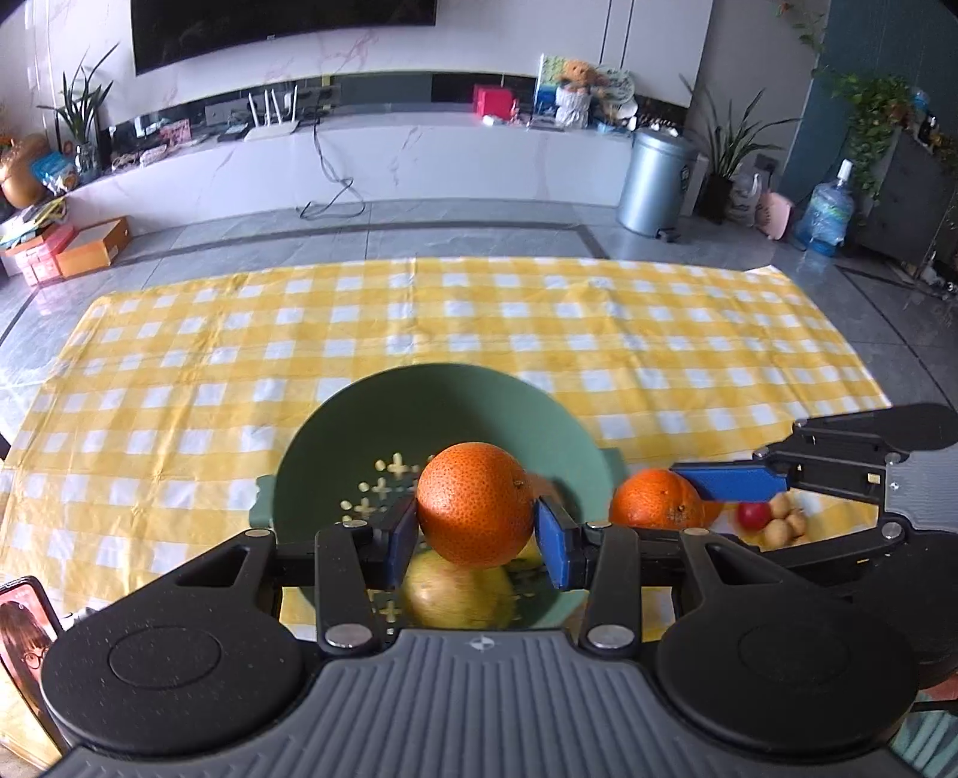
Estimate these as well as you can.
<question>From the camera's view, would pushing the green colander on its right side make it slide toward the red tomato near (753, 517)?</question>
<answer>no</answer>
<question>If the gripper were directly over the green colander but should be over the red tomato near (753, 517), which way should it shift to correct the error, right or left?</question>
<answer>right</answer>
<question>In a depth visualization where nearer surfaces are drawn brighter, which would appear darker, the orange near (473, 495) or the green colander?</question>
<answer>the green colander</answer>
